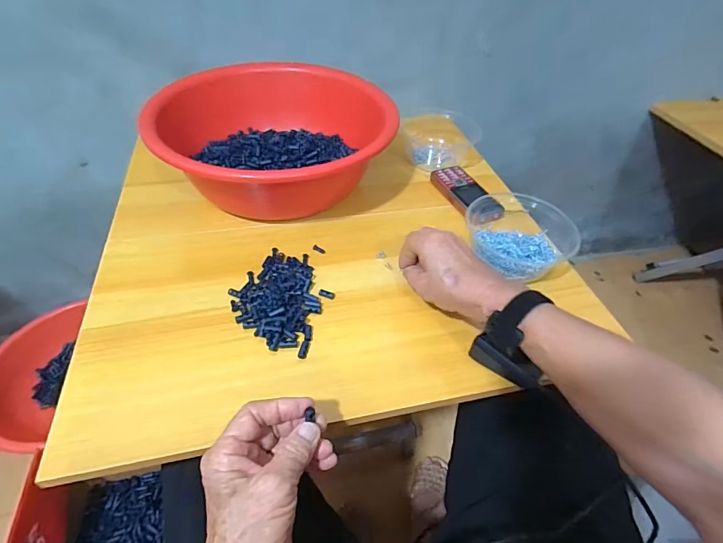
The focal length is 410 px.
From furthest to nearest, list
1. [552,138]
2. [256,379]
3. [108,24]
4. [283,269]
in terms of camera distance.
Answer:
[552,138]
[108,24]
[283,269]
[256,379]

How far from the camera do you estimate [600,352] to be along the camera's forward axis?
30.5 centimetres

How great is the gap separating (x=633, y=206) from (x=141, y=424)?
4.320 ft

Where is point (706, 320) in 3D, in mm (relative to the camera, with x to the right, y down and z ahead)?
(978, 137, 1156)

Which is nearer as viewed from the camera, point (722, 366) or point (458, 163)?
point (458, 163)

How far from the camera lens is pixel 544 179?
965 millimetres

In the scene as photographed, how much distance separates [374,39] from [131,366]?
688 millimetres

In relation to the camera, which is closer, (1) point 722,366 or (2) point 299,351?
(2) point 299,351

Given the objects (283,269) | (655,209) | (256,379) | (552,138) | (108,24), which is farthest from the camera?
(655,209)

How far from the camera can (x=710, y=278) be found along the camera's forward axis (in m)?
1.242

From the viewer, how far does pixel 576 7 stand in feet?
2.368

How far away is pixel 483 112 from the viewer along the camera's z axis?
2.813 ft

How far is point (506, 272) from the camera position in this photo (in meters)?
0.513

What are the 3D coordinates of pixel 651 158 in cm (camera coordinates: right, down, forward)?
(75.7, -29.6, 106.6)

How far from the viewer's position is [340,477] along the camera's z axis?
72.7cm

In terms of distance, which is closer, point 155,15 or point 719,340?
point 155,15

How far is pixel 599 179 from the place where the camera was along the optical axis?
3.531 feet

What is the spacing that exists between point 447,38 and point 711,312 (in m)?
1.086

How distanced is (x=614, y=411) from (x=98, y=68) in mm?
805

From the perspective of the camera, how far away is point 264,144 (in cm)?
64.3

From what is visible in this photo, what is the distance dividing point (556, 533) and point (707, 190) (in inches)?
50.22

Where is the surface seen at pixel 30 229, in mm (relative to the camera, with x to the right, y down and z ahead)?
(-659, -83, 812)

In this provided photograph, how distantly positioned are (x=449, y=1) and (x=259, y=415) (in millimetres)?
761
